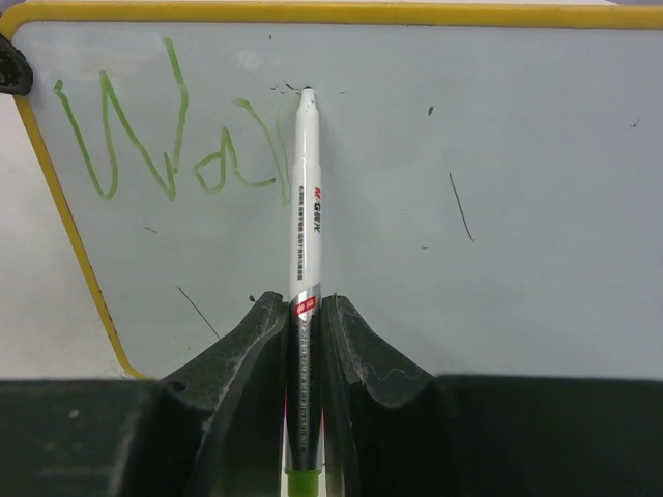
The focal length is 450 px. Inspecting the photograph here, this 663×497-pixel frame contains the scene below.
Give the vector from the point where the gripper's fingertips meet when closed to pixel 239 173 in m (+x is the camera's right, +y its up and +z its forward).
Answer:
(-0.028, 0.048, 0.032)

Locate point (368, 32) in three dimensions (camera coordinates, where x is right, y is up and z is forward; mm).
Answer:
(12, 70, 145)

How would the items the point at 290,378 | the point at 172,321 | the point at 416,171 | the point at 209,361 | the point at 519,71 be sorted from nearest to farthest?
the point at 209,361 → the point at 290,378 → the point at 519,71 → the point at 416,171 → the point at 172,321

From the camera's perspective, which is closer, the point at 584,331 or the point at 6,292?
the point at 584,331

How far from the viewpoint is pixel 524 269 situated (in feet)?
0.635

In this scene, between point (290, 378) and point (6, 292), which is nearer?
point (290, 378)

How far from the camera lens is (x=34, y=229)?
0.352m

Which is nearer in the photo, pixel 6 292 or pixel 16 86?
pixel 16 86

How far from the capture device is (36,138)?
182 mm

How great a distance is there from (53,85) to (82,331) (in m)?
0.202

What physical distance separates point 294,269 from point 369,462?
9.1 centimetres

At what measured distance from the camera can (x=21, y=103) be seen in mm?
173

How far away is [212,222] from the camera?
196 millimetres

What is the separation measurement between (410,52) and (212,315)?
15.7 cm

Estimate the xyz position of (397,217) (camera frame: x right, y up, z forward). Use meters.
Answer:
(0.027, 0.013, 0.185)

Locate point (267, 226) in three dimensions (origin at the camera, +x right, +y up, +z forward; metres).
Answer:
(-0.028, 0.010, 0.194)

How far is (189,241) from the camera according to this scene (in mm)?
205

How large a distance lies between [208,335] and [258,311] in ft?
0.445

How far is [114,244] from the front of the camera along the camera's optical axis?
0.212 m

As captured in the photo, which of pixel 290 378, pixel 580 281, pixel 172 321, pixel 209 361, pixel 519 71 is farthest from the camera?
pixel 172 321

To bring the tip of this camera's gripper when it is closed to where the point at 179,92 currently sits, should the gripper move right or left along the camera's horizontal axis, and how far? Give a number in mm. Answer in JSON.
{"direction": "left", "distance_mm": 47}

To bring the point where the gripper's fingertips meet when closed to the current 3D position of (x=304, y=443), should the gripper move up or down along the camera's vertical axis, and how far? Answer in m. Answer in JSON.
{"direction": "down", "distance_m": 0.029}

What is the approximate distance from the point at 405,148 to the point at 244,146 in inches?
2.41

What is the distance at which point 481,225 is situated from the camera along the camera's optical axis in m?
0.183

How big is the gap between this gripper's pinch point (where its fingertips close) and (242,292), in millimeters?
77

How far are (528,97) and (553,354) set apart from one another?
131 millimetres

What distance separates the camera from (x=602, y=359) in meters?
0.220
